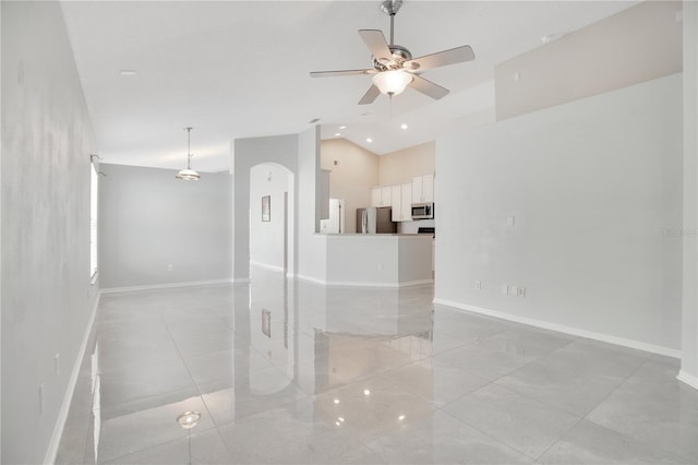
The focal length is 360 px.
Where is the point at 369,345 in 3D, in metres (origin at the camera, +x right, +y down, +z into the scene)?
(0.20, 1.12, 3.61)

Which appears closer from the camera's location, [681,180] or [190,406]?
[190,406]

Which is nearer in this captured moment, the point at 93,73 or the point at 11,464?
the point at 11,464

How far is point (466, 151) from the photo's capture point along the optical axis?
5.12m

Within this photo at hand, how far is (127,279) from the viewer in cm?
664

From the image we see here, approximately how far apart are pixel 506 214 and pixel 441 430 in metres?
3.26

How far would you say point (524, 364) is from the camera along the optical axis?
3.12 metres

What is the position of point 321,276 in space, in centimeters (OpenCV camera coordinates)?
(-59, 94, 773)

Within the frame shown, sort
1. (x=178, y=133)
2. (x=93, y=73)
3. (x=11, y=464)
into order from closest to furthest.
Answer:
(x=11, y=464) → (x=93, y=73) → (x=178, y=133)

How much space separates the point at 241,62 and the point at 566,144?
12.4 ft

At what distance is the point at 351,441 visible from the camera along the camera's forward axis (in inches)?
77.8

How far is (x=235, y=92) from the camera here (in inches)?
200

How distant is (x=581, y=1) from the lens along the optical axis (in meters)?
3.66

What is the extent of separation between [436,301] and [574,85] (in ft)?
11.1

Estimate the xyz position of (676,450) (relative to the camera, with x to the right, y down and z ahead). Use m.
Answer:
(1.73, 1.15, 1.91)

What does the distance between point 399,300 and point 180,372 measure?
145 inches

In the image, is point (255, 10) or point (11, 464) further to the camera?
point (255, 10)

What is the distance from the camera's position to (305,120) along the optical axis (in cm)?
715

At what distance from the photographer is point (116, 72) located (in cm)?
401

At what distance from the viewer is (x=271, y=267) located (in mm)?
10672

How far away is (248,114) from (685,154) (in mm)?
5636

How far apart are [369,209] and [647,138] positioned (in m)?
6.88

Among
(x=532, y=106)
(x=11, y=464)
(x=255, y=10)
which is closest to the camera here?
(x=11, y=464)
